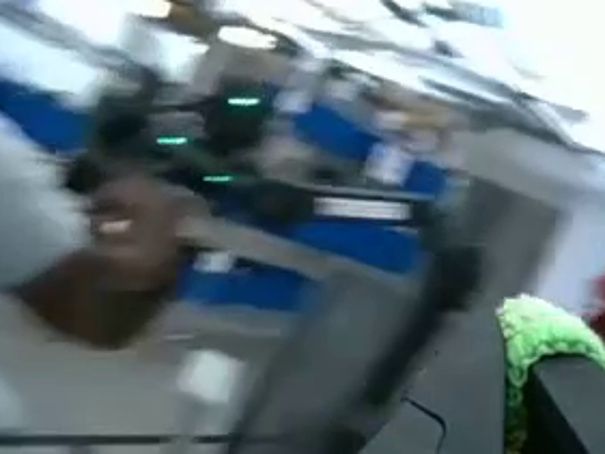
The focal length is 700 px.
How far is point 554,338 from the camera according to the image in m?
0.089

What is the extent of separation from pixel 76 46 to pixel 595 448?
3.110m

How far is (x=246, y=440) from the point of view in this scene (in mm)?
1765

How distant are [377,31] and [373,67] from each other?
212 millimetres

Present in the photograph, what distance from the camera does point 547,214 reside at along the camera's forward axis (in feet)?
11.682

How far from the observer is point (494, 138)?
3.687 meters

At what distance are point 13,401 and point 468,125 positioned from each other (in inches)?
97.02

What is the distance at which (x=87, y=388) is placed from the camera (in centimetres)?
277.5

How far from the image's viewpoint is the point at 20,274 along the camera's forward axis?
0.783 meters

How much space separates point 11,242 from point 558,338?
2.473 ft

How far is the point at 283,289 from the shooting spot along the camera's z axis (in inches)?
147.35

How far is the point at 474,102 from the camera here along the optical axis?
11.951 feet

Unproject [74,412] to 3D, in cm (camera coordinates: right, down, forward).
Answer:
(-76.5, 64.0, 258.9)

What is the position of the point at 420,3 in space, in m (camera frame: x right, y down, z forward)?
(0.598, -1.121, 3.418)

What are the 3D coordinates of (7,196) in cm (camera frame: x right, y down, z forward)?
(-28.9, -3.1, 76.6)

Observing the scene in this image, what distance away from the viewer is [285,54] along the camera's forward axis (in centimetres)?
337.4
